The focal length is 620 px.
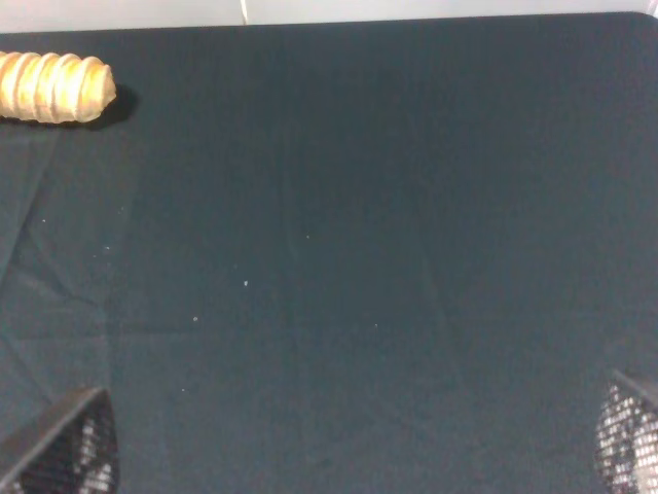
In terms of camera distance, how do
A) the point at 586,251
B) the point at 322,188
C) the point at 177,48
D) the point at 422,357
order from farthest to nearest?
1. the point at 177,48
2. the point at 322,188
3. the point at 586,251
4. the point at 422,357

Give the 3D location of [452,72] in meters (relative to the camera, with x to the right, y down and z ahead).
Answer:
(0.115, -0.165, 0.593)

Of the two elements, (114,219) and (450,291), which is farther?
(114,219)

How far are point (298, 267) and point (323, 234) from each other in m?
0.035

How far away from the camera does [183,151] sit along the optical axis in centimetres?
53.1

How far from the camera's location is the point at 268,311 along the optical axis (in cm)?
42.6

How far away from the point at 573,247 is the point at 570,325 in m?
0.068

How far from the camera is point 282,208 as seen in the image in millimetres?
486

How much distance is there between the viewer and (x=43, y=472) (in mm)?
95

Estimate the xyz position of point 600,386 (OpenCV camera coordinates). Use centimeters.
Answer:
(16.5, 8.5, 38.7)

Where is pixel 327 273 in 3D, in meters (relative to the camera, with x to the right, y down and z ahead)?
(-0.002, 0.018, 0.445)

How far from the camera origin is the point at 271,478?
35.7cm

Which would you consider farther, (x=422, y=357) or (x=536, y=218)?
(x=536, y=218)

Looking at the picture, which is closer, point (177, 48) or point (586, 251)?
point (586, 251)

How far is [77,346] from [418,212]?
259 mm

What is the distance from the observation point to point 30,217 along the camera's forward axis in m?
0.487

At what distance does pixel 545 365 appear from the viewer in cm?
39.6

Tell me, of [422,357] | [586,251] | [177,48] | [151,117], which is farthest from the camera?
[177,48]

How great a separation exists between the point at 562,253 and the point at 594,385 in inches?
4.03

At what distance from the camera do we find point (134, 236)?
0.472m

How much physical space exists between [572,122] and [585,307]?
0.633ft

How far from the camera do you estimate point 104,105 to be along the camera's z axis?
1.799 feet

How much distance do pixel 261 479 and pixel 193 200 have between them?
22.8 centimetres
